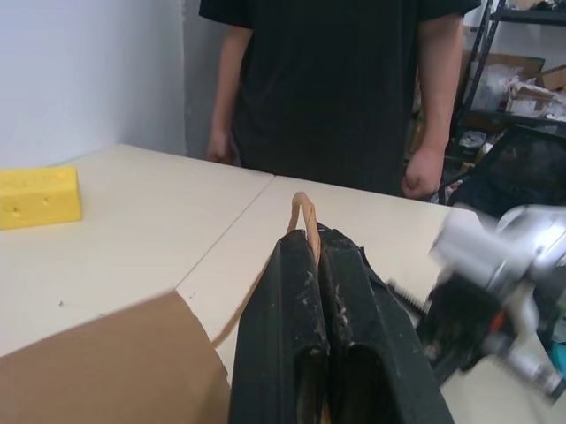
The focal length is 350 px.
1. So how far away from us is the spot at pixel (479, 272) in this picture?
~17.2 cm
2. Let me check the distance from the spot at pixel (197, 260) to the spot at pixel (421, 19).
~59.3 cm
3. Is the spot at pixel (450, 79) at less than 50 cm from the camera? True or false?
false
